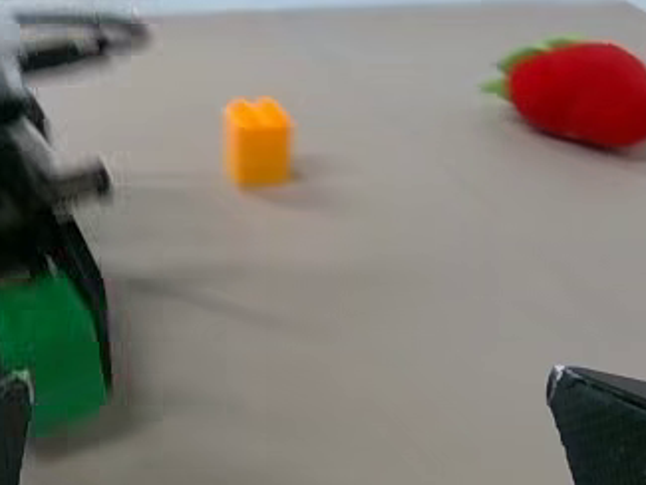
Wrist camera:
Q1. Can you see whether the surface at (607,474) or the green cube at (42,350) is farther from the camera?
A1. The green cube at (42,350)

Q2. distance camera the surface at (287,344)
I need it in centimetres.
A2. ~32.0 cm

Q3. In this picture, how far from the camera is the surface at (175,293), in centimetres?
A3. ~34.6 cm

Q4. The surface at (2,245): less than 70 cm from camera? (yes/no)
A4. Yes

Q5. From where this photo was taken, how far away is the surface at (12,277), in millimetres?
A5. ~287 mm

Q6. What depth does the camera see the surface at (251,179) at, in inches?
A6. ~17.5 in

